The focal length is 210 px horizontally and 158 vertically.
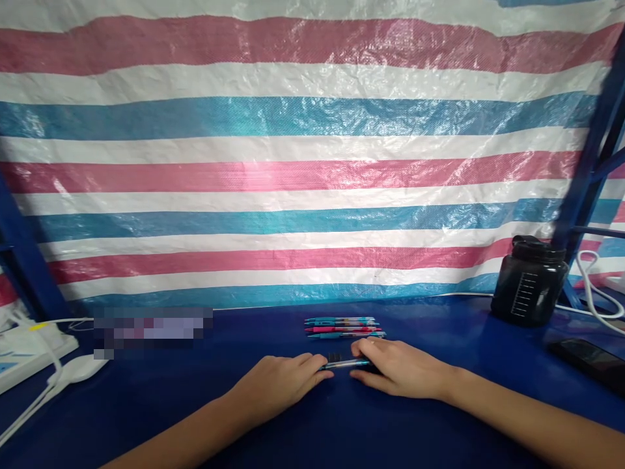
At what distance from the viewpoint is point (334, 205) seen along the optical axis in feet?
1.518

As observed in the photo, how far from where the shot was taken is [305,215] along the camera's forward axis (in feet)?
1.584

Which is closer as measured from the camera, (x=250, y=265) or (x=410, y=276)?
(x=410, y=276)

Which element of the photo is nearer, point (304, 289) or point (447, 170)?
point (447, 170)

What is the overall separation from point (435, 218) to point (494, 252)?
0.725ft

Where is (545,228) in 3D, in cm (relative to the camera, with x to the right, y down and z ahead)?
(58.2, -2.1, 45.6)

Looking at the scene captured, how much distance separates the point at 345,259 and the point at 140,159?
53.1 cm

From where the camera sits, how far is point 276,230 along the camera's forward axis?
511 millimetres

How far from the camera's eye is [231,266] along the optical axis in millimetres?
567

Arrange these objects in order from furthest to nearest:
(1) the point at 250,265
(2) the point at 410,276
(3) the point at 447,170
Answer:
(1) the point at 250,265
(2) the point at 410,276
(3) the point at 447,170

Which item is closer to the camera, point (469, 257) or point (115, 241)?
point (469, 257)

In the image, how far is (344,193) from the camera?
0.448 m

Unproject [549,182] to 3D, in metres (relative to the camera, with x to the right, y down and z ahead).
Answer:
(0.550, -0.160, 0.421)

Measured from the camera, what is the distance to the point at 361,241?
1.676ft

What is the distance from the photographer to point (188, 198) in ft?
1.617

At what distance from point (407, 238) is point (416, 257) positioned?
0.067m

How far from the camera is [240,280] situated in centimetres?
57.5

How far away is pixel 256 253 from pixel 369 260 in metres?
0.286

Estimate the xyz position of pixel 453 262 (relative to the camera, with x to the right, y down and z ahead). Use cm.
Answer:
(34.9, 9.3, 48.1)

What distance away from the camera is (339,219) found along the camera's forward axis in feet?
1.582

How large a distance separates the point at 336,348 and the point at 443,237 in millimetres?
375

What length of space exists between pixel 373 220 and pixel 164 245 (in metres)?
0.513

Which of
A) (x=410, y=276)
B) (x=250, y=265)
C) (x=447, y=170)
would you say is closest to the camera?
(x=447, y=170)
